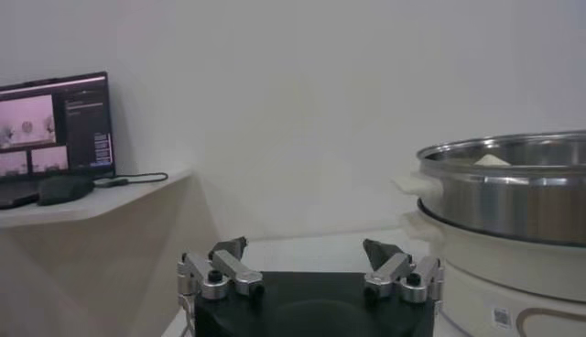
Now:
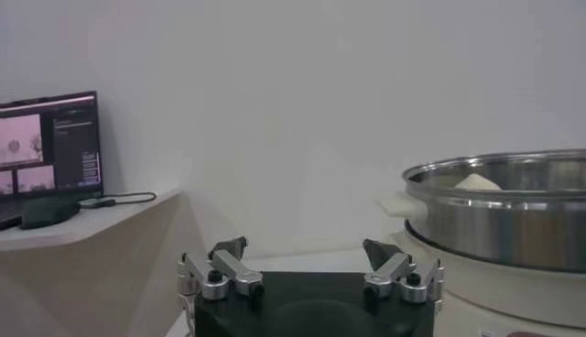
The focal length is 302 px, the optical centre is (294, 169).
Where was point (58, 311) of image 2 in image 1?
[74, 288]
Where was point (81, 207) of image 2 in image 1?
[94, 186]
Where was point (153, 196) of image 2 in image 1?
[165, 176]
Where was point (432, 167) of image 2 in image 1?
[447, 147]
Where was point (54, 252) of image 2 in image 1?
[69, 231]
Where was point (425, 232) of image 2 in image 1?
[439, 209]
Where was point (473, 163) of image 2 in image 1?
[489, 144]
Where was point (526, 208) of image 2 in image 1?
[544, 183]
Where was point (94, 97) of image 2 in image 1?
[105, 78]
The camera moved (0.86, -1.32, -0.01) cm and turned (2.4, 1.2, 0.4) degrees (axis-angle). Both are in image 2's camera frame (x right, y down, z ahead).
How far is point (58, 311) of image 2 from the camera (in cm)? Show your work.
Match in image 1: (74, 288)
Lens distortion: small
With the camera's turn undone = (74, 288) rotated by (-2.4, -1.2, -0.4) degrees = (61, 307)
Disparity in y = 307 - 311 = -4 px, too small to triangulate
Depth: about 83.7 cm
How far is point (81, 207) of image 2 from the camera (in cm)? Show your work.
Match in image 1: (94, 186)
Lens distortion: small
With the camera's turn undone = (94, 186) rotated by (-2.4, -1.2, -0.4) degrees = (84, 201)
Disparity in y = 201 - 207 = -6 px, too small to triangulate
Depth: about 58.9 cm
